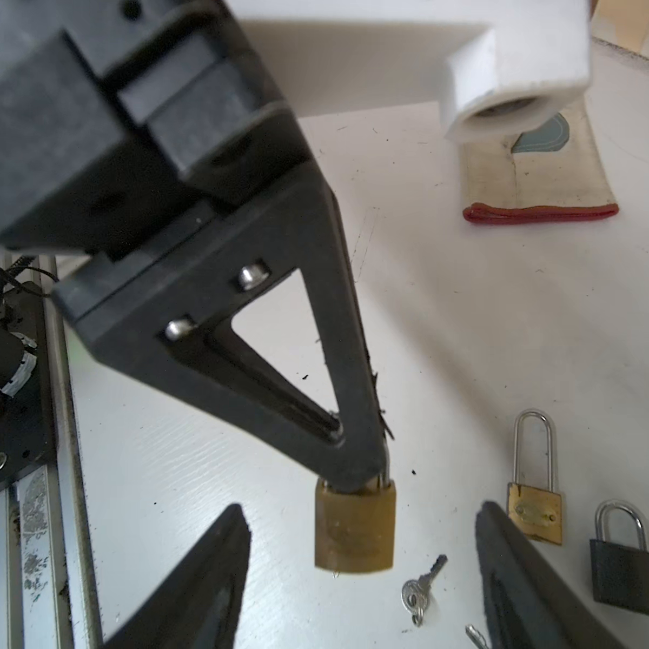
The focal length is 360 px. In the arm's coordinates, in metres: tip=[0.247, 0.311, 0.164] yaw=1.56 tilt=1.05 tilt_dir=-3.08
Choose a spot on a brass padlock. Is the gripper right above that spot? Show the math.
Brass padlock: pixel (355, 519)
Where the gripper would land: (365, 528)
Gap right in the picture ≈ -0.003 m
Gap up in the picture ≈ 0.002 m
Picture right, in the arm's axes = (cos(yaw), sin(yaw)) = (cos(1.56), sin(1.56)) = (0.011, 1.000)
Picture up, in the arm's axes = (-sin(yaw), cos(yaw)) = (-1.000, 0.011)
Move = gap right × picture right + gap up × picture up = -0.003 × (0.011, 1.000) + 0.002 × (-1.000, 0.011) = (-0.002, -0.003) m
Goal = tip + move = (0.247, 0.311) + (-0.002, -0.003) = (0.245, 0.308) m
Distance to move = √((-0.002)² + (-0.003)²) = 0.004 m
Lined up (within 0.02 m)? 0.004 < 0.02, so yes
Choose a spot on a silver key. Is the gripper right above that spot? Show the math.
Silver key: pixel (416, 587)
Where the gripper would land: (365, 528)
Gap right in the picture ≈ 0.014 m
Gap up in the picture ≈ -0.017 m
Picture right, in the arm's axes = (cos(yaw), sin(yaw)) = (cos(1.56), sin(1.56)) = (0.011, 1.000)
Picture up, in the arm's axes = (-sin(yaw), cos(yaw)) = (-1.000, 0.011)
Move = gap right × picture right + gap up × picture up = 0.014 × (0.011, 1.000) + (-0.017) × (-1.000, 0.011) = (0.017, 0.014) m
Goal = tip + move = (0.247, 0.311) + (0.017, 0.014) = (0.264, 0.325) m
Distance to move = √(0.017² + 0.014²) = 0.022 m
Lined up (within 0.02 m)? 0.022 ≥ 0.02, so no
